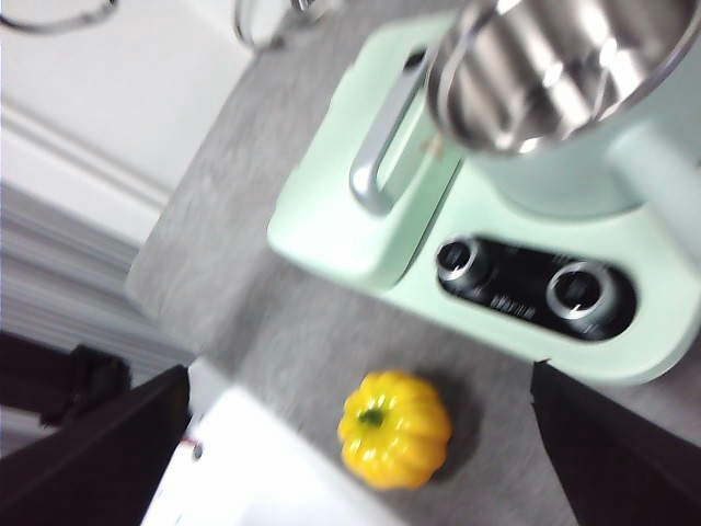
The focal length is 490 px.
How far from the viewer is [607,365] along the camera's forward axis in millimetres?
265

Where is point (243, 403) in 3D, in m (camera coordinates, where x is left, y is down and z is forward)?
(0.124, 0.153, 0.530)

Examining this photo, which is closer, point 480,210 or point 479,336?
point 479,336

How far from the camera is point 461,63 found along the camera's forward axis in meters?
0.330

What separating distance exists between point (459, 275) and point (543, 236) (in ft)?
0.196

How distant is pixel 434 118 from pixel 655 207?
135 mm

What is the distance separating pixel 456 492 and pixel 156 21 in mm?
1504

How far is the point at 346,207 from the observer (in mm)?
408

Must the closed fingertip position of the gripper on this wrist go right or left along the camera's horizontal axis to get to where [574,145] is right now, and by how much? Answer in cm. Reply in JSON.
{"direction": "right", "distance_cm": 10.5}

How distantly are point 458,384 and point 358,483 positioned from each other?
117 millimetres

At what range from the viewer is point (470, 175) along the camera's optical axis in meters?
0.383

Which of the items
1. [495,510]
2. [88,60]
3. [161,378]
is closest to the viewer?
[161,378]

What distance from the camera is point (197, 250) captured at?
0.741 m

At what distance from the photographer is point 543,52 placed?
0.320 meters

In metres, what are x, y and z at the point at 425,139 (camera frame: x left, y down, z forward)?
(-0.051, -0.094, 0.382)

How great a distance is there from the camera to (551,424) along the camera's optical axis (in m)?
0.110

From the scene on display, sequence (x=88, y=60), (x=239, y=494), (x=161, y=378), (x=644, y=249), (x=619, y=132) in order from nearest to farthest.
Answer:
(x=161, y=378), (x=619, y=132), (x=644, y=249), (x=239, y=494), (x=88, y=60)

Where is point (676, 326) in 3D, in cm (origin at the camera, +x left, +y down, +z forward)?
(-16.2, 3.3, 25.3)

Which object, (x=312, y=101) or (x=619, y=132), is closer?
(x=619, y=132)

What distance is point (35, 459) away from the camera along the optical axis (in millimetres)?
79

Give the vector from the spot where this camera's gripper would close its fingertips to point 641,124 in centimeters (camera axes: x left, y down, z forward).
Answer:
(-13.3, -9.5, 11.3)

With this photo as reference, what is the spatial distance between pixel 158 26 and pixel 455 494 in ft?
4.930

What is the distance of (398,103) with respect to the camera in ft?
1.200

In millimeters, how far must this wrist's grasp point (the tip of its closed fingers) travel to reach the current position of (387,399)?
241

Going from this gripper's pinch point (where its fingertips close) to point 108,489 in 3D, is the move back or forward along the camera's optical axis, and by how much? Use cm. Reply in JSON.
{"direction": "back", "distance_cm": 3.3}

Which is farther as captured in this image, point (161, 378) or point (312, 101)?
point (312, 101)

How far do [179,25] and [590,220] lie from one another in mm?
1482
